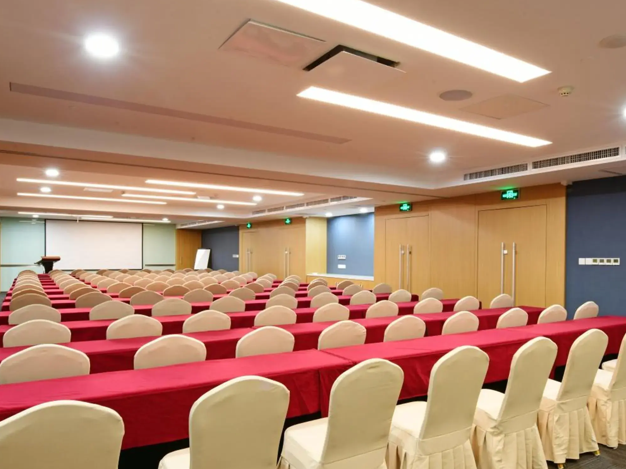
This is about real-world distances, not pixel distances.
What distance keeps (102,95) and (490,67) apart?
12.0 ft

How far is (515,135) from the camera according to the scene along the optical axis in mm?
5922

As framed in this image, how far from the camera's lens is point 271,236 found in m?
18.0

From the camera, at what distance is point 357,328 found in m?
4.55

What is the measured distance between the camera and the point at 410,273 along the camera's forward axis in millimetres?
11479

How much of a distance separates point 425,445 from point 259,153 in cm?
555

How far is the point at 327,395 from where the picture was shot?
10.6ft

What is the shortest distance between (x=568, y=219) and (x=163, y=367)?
734 cm

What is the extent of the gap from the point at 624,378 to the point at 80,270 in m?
20.9

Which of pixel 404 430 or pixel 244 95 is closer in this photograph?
pixel 404 430

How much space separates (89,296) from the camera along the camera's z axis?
7467 millimetres

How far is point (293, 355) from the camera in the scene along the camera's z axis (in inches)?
142

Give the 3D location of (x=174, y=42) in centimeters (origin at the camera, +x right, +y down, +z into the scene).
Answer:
(-99, -138, 362)

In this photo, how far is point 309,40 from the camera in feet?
11.3

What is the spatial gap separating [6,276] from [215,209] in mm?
10873

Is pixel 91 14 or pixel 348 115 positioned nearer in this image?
pixel 91 14

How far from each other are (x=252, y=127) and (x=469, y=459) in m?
4.45

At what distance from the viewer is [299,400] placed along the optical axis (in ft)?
10.3

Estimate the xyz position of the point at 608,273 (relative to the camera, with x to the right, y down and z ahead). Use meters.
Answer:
(4.85, 0.64, 7.31)

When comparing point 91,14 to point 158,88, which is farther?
point 158,88

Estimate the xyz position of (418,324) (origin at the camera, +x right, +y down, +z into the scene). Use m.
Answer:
(1.16, 0.99, 5.04)

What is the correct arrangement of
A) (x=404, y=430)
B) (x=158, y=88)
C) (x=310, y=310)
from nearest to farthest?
1. (x=404, y=430)
2. (x=158, y=88)
3. (x=310, y=310)

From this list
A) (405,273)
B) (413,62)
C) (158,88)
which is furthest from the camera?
(405,273)
